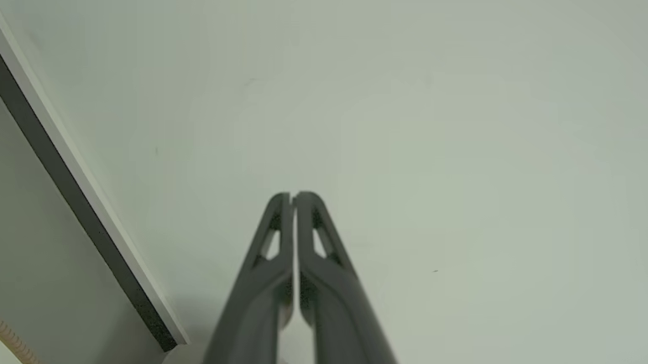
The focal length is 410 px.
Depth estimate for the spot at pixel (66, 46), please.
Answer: Roughly 533 mm from the viewpoint.
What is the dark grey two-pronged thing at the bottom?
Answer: a robot gripper
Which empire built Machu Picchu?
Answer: The Inca Empire built Machu Picchu in the 15th century.
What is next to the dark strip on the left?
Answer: A white edge runs alongside the dark strip.
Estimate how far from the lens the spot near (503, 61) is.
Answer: About 553 mm from the camera.
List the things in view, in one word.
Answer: gripper
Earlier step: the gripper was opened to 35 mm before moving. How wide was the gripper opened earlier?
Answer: 35 mm
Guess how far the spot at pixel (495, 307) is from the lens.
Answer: 801 mm from the camera.
